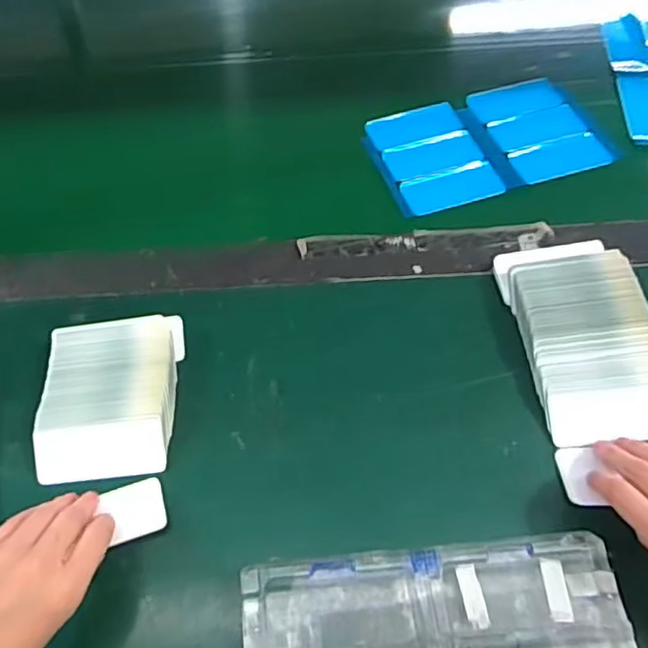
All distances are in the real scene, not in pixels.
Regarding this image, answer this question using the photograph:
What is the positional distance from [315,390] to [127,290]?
6.58 inches

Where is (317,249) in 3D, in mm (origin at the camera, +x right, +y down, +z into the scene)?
(-6, -58, 484)

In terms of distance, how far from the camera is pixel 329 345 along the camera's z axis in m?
0.43

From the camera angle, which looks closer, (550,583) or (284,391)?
(550,583)

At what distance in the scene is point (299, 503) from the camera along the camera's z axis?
381 mm

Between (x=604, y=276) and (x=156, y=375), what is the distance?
0.32 m

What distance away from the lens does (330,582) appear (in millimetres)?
347

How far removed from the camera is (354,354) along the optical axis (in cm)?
43.3

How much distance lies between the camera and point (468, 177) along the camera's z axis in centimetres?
53.4

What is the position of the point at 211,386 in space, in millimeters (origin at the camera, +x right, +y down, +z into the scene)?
(-79, 44, 417)

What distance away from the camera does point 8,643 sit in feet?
0.87

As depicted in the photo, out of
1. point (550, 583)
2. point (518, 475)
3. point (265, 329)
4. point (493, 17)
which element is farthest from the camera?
point (493, 17)

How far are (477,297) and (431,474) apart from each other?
0.14 m

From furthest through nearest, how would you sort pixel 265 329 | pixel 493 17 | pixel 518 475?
pixel 493 17 → pixel 265 329 → pixel 518 475

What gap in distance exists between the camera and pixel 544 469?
39.4 centimetres

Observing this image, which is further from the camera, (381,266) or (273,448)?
(381,266)

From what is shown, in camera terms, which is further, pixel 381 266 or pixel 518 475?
pixel 381 266

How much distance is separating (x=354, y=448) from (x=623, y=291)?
0.715 ft

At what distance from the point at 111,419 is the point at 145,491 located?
0.05 metres

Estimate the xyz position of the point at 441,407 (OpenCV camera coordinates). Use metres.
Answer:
(0.078, 0.057, 0.414)

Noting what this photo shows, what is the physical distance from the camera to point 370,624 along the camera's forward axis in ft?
1.12

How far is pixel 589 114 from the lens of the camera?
58.1 cm

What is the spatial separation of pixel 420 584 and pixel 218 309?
9.14 inches
